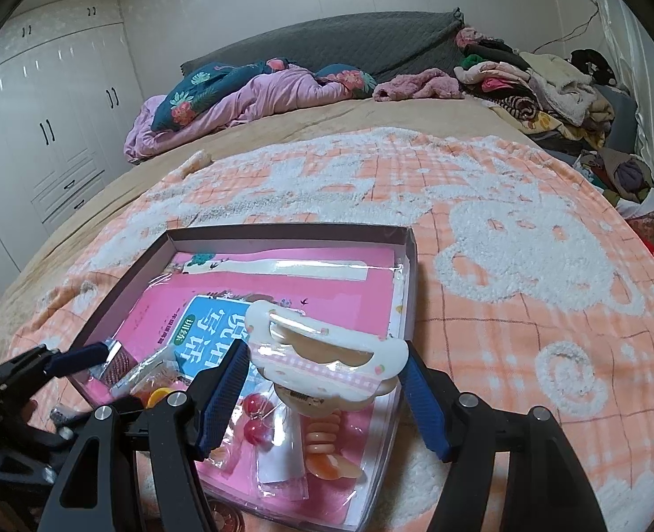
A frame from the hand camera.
What's the range from the camera to the point at (278, 54)?
=> ~148.9 cm
What's the range from the camera to the point at (548, 264)?
=> ~20.8 cm
What's the range from the camera to the point at (261, 468)?
=> ~12.4 cm
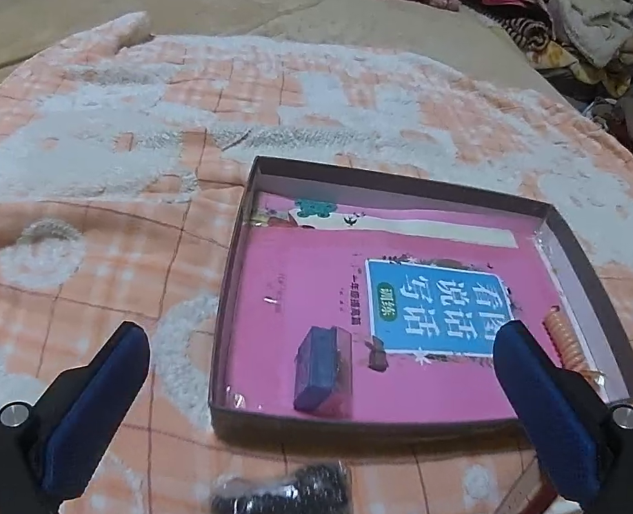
What's the range from the camera to the point at (458, 386)?
=> ~26.8 cm
What's the range from the camera to the point at (240, 481)?
=> ~19.6 cm
What's the range from the camera to the point at (490, 148)?
=> ~53.5 cm
